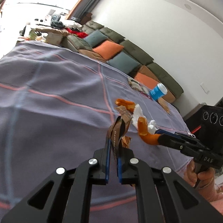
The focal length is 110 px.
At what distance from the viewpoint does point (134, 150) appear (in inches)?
6.74

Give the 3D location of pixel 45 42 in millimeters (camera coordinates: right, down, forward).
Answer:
(-564, -586, 615)

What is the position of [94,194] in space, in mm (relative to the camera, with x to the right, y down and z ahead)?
(-19, 89, 87)

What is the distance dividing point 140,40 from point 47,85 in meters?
2.037

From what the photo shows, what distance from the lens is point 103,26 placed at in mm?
1827

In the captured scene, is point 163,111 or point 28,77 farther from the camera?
point 163,111

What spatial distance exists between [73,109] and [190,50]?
6.288 ft

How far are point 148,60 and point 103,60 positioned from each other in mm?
695

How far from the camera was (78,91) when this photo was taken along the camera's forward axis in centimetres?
17.7

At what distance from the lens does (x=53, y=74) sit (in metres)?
0.161

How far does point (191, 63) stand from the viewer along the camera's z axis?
1185 mm

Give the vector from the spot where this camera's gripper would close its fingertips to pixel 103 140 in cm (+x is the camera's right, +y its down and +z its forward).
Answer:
(-1.5, 0.3, 1.4)

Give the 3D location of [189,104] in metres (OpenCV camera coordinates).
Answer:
(1.238, -0.117, 1.340)

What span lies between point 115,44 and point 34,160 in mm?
1865

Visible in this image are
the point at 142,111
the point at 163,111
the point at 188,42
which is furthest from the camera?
the point at 188,42

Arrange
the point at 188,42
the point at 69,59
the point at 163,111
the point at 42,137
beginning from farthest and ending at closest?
1. the point at 188,42
2. the point at 163,111
3. the point at 69,59
4. the point at 42,137

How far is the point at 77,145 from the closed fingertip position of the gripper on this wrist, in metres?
0.046

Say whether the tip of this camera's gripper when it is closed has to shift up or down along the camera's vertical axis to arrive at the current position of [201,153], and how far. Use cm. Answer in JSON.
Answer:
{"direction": "down", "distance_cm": 2.0}

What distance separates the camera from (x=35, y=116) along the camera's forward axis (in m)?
0.094

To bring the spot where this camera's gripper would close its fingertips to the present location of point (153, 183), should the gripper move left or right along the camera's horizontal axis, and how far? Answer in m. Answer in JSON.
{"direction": "right", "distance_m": 0.022}

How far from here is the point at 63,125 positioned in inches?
4.58

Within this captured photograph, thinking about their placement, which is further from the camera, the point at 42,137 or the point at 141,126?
the point at 141,126

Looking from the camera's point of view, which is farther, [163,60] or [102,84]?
[163,60]

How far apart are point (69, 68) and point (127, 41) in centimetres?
187.7

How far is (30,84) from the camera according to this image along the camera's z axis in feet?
0.389

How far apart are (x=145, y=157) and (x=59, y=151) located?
0.148m

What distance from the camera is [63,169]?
6.1 centimetres
